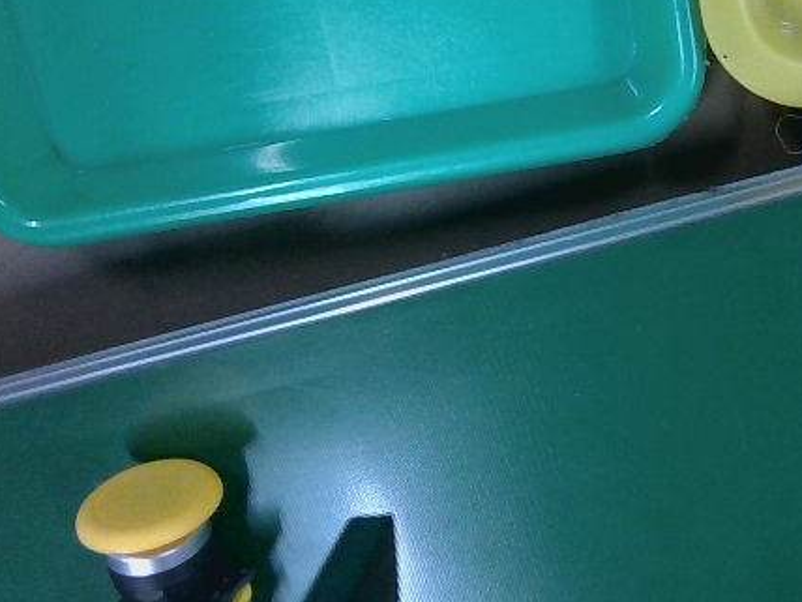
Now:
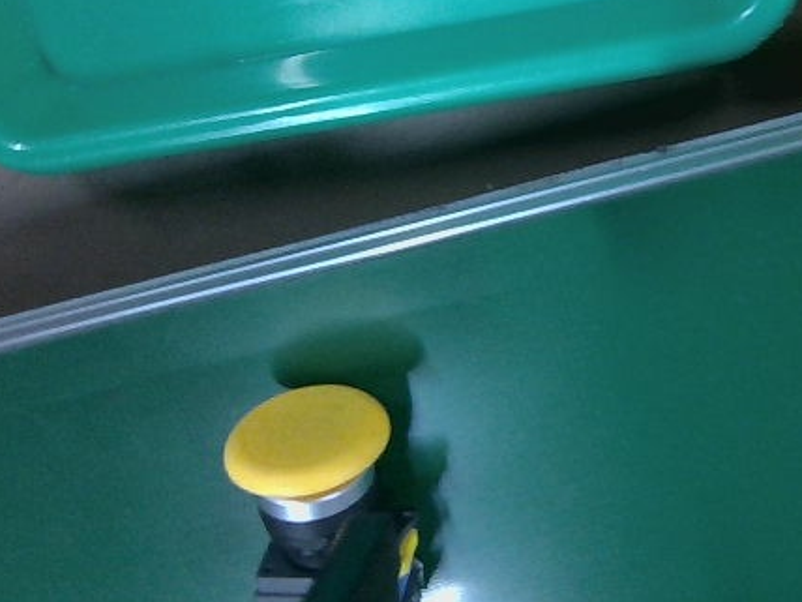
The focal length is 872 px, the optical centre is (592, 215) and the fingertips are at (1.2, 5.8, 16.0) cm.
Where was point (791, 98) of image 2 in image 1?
[704, 175]
